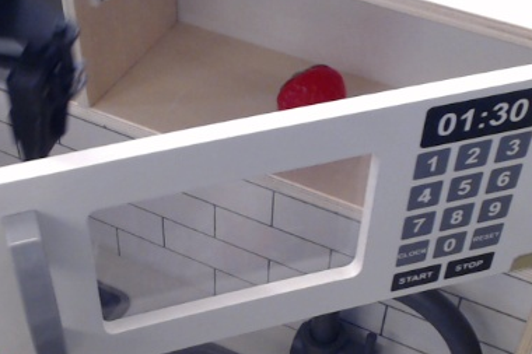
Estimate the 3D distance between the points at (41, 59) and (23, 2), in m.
0.026
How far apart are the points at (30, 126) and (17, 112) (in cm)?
0.8
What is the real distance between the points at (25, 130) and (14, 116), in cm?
0.8
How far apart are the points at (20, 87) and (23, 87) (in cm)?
0.1
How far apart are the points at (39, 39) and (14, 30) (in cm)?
1.2
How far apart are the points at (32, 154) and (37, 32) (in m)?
0.055
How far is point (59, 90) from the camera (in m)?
0.330
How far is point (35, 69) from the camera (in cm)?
32.4
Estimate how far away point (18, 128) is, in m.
0.340
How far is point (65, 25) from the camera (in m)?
0.318
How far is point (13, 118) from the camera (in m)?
0.336
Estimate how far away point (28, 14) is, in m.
0.324
